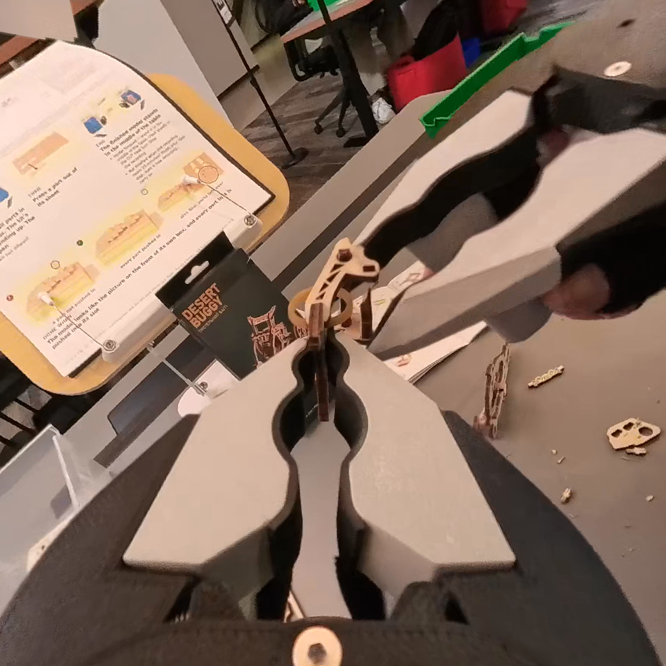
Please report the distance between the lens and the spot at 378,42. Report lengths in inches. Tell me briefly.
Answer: The camera sees the spot at 378,42 at a depth of 117.7 in.
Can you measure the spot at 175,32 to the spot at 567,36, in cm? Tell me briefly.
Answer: Measured point to point, the spot at 175,32 and the spot at 567,36 are 526.1 cm apart.
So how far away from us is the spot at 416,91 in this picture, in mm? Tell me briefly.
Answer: In this image, the depth of the spot at 416,91 is roughly 2816 mm.
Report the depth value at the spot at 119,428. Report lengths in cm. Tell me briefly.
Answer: Looking through the camera, the spot at 119,428 is about 60.2 cm away.
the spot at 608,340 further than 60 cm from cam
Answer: no
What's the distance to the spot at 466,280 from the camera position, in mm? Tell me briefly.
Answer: The camera is separated from the spot at 466,280 by 125 mm.
